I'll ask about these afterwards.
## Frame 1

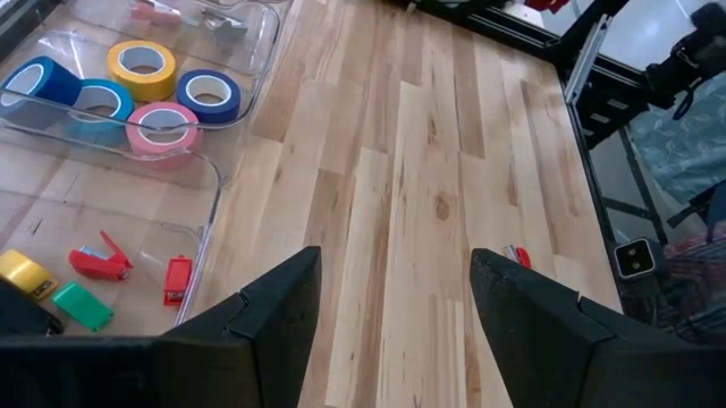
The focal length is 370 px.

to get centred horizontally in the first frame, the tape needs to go right.
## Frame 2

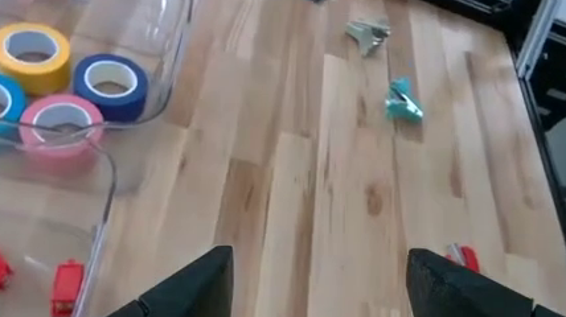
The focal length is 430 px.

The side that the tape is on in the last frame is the left.
